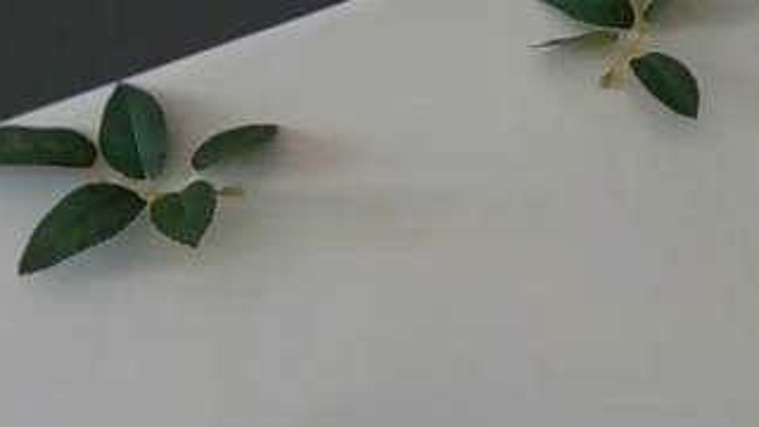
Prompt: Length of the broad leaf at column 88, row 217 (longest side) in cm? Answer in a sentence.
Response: I'd say 4.8 cm.

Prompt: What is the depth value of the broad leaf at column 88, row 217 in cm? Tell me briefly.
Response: Maybe 39.3 cm.

